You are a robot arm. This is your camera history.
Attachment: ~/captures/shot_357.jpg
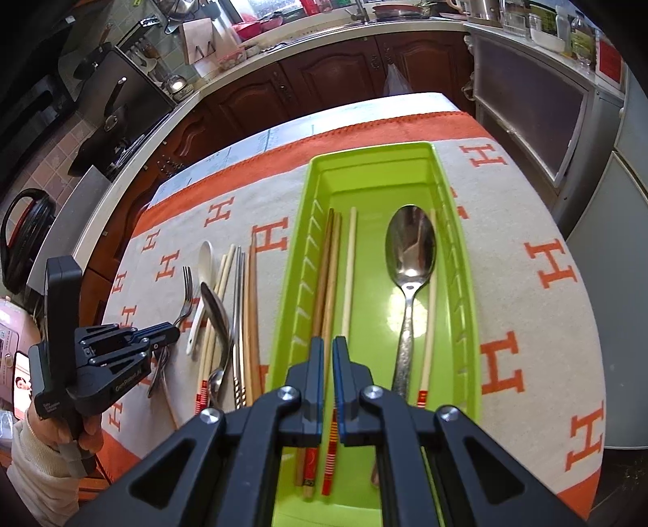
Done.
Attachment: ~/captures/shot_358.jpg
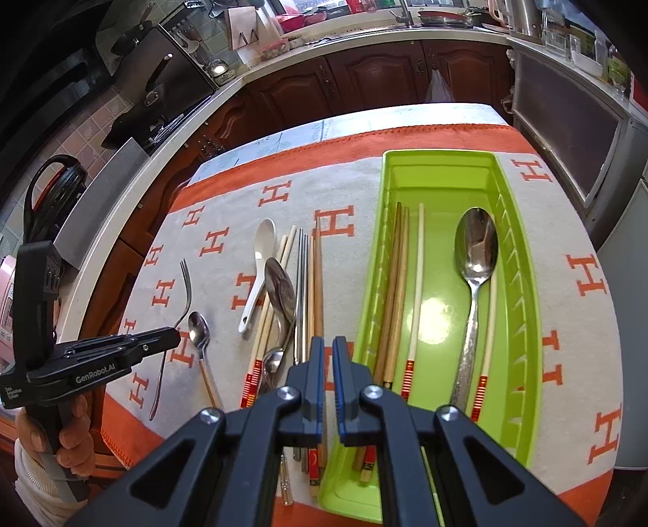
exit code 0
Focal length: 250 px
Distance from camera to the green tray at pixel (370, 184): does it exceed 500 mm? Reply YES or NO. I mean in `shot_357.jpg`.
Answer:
NO
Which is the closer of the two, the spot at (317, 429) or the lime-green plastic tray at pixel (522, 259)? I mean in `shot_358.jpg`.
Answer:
the spot at (317, 429)
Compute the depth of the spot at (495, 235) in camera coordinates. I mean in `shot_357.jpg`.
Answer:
175 mm
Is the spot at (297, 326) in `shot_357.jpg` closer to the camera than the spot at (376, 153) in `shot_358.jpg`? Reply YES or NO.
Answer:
YES
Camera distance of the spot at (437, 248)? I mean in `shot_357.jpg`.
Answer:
187 mm
